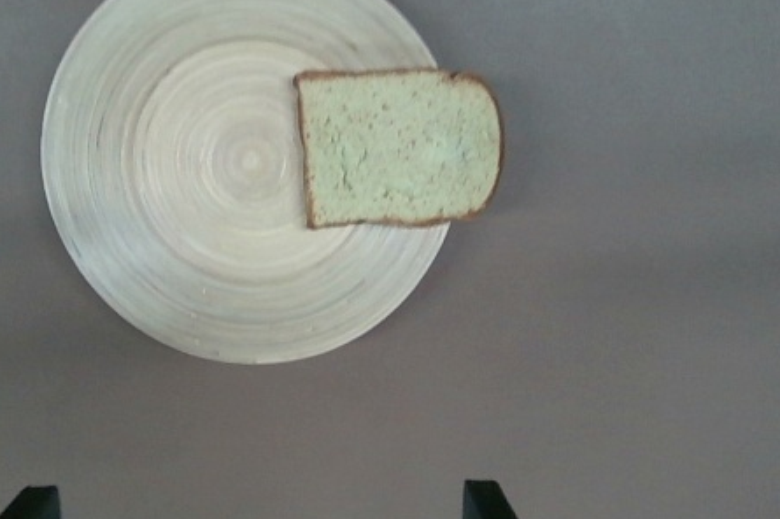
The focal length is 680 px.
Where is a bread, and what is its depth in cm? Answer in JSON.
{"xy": [402, 144], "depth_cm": 47.4}
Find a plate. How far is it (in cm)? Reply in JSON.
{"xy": [172, 151], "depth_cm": 51.8}
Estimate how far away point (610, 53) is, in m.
0.505
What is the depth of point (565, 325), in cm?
55.4
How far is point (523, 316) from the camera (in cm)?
55.3
